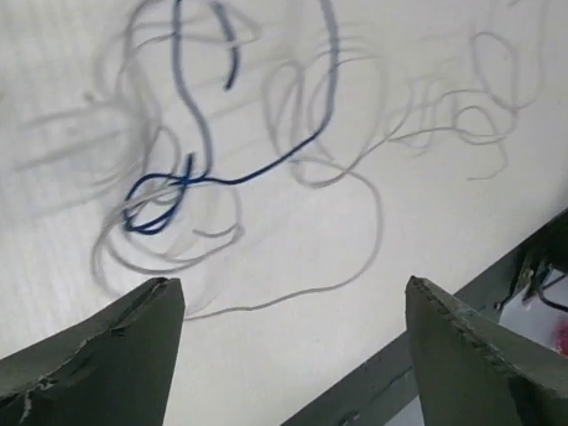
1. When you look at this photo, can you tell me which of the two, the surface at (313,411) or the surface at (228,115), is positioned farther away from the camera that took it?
the surface at (313,411)
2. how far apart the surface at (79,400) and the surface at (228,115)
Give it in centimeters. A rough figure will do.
17 cm
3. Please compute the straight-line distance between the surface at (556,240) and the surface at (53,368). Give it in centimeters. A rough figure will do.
66 cm
